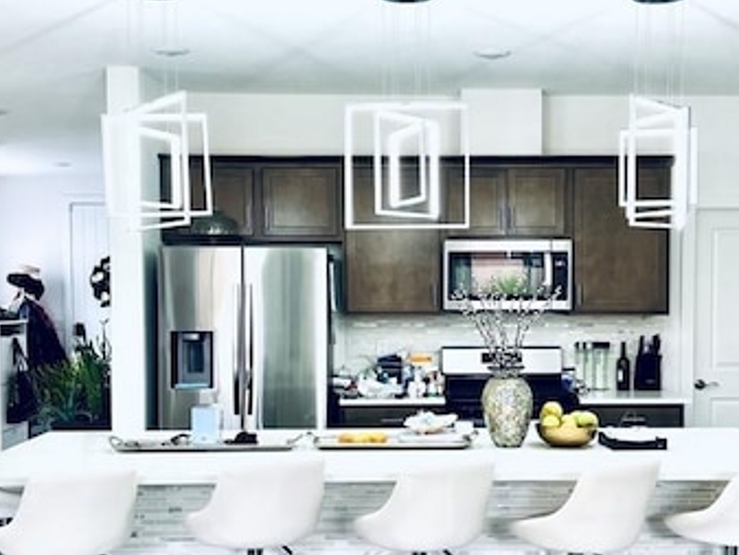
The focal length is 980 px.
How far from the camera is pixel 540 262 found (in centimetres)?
586

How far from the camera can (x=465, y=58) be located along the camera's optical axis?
5270 mm

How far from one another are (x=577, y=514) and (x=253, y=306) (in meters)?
2.81

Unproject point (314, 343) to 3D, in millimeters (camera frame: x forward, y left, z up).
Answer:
(5477, 300, -367)

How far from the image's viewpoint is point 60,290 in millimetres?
10202

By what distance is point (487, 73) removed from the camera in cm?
561

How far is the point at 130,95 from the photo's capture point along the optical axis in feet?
18.4

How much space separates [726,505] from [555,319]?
3003mm

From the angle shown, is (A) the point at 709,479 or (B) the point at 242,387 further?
(B) the point at 242,387

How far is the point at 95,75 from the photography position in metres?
5.80

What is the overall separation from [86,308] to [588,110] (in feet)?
19.9

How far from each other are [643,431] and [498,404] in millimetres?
627

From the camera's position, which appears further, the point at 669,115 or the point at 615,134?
the point at 615,134

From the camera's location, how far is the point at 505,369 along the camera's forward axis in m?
3.70

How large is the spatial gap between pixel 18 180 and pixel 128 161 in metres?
7.15

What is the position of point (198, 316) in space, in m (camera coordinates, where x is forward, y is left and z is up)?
(5.54, 0.95, -0.22)

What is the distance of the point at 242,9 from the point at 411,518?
2.47 meters

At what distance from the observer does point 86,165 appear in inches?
372

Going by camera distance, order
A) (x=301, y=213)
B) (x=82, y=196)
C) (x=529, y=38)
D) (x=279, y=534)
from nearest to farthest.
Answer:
(x=279, y=534) → (x=529, y=38) → (x=301, y=213) → (x=82, y=196)

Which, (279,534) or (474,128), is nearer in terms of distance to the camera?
(279,534)

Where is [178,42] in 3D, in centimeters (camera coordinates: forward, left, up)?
(504, 94, 116)

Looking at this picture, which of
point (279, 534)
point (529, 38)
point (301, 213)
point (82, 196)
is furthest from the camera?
point (82, 196)

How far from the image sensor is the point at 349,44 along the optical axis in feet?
16.4
